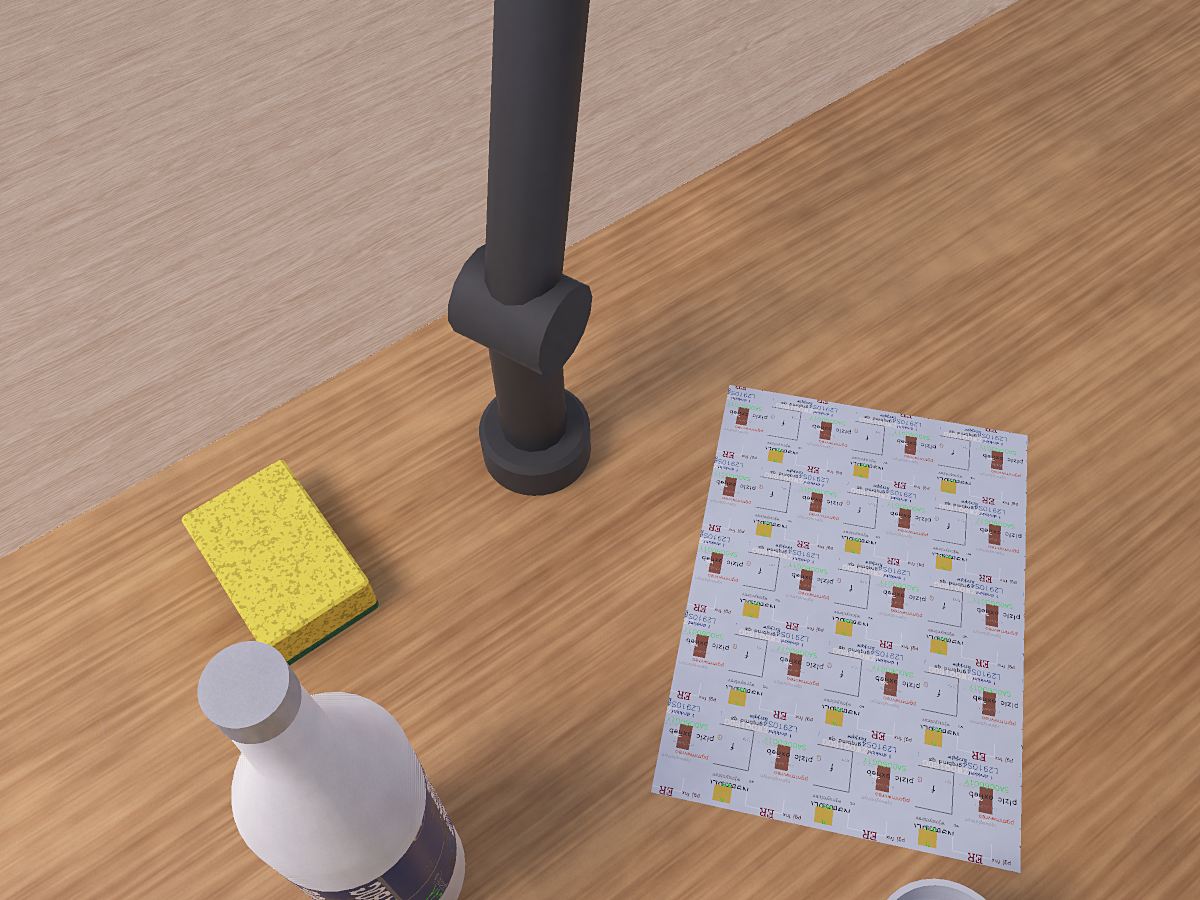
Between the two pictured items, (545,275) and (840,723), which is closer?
(545,275)

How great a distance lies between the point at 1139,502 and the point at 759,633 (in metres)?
0.278

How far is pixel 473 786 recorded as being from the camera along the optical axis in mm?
641

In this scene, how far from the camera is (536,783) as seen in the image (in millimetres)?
641

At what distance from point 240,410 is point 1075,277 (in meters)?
1.234

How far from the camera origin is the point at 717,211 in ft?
2.891

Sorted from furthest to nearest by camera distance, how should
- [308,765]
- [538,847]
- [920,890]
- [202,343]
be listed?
[202,343] > [538,847] > [920,890] > [308,765]

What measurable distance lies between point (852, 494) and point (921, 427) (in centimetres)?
7.7

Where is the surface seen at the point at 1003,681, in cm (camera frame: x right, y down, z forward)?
(24.7, 14.2, 67.0)

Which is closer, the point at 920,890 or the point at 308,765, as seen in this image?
the point at 308,765

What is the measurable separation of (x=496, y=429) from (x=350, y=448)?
0.367 ft

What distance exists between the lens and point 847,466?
0.753m

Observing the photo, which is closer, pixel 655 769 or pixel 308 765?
pixel 308 765

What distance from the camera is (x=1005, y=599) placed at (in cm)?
69.9

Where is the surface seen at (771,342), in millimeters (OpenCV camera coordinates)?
(127, -80, 811)

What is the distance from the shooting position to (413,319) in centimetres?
175.7

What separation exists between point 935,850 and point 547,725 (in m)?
0.233

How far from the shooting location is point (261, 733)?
0.362 m

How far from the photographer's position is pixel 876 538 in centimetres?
72.3

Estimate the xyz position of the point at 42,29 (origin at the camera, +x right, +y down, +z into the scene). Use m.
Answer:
(-1.098, -0.828, 2.155)

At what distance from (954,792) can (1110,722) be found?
0.356 ft

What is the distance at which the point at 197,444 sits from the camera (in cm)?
163.6

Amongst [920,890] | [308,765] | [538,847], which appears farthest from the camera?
[538,847]
